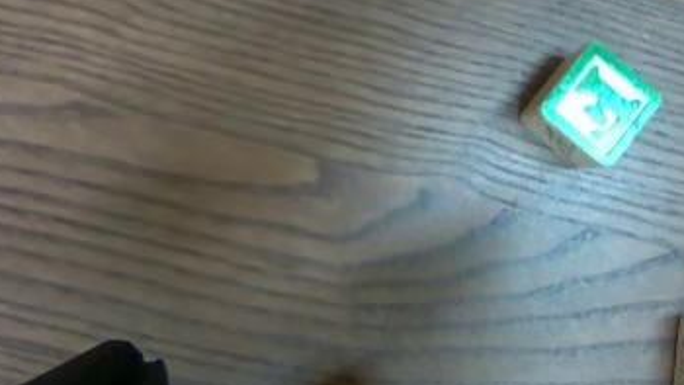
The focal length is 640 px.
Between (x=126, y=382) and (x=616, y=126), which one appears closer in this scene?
(x=126, y=382)

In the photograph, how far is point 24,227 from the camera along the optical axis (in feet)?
0.770

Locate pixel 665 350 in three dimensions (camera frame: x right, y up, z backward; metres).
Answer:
(0.117, -0.058, -0.218)

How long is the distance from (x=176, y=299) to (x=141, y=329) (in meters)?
0.015

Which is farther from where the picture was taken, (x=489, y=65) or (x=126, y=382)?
(x=489, y=65)

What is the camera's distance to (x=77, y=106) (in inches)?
9.17

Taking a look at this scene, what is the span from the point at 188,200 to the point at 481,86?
10.9cm

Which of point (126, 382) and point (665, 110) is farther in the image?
point (665, 110)

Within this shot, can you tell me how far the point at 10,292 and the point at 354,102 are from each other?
0.428 ft

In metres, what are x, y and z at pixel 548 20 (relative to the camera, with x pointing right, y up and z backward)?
(0.075, 0.063, -0.220)

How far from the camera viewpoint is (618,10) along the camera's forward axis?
0.218 metres

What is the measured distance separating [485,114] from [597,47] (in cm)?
4.7

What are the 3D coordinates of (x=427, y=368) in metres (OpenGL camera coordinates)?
(0.030, -0.062, -0.225)

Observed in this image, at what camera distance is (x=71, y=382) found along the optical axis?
0.084 m

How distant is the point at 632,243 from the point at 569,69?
0.239 feet

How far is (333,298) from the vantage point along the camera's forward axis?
22.7cm

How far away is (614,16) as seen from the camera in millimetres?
218

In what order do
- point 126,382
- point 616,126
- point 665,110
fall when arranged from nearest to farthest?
point 126,382, point 616,126, point 665,110

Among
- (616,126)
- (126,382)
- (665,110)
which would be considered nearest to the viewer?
(126,382)

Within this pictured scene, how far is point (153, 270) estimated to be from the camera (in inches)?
9.11

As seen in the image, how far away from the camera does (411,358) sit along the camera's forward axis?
22.5cm

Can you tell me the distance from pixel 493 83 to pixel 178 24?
11.2 centimetres

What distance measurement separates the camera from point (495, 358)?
223 millimetres
